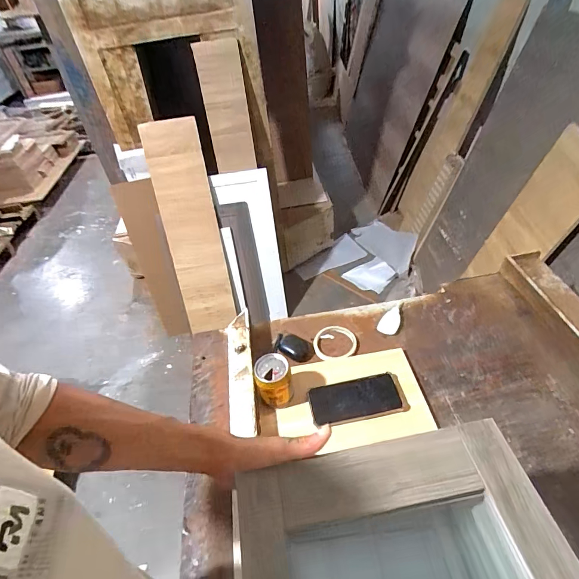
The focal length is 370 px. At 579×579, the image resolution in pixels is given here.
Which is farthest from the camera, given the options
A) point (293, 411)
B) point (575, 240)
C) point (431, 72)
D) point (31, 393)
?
point (431, 72)

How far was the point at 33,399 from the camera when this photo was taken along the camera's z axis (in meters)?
0.362

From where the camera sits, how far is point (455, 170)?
177.9 cm

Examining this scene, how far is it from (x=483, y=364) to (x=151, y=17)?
4.731 ft

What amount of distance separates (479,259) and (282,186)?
1271 millimetres

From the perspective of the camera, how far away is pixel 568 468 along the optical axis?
1.909 ft

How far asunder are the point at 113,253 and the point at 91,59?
131.8 centimetres

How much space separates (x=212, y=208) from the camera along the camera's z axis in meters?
1.661

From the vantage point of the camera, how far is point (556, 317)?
0.743 meters

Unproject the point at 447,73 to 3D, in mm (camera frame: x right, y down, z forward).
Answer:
(850, -1160, 1979)

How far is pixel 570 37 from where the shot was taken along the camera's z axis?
4.308 feet

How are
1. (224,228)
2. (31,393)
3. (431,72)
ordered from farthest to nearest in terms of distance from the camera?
1. (431,72)
2. (224,228)
3. (31,393)

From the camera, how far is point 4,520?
204mm

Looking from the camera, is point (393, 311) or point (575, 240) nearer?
point (393, 311)

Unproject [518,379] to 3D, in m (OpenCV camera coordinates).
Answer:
(0.434, 0.170, 0.699)

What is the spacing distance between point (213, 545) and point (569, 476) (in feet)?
1.832

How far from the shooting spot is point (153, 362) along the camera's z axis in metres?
1.836

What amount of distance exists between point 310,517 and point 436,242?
173.5 cm

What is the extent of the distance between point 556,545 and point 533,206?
1.264 metres

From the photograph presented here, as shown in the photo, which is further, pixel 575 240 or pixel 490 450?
pixel 575 240

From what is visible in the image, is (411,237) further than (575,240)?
Yes

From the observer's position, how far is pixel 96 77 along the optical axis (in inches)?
54.02

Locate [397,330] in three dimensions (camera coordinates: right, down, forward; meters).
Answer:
(0.236, 0.091, 0.805)
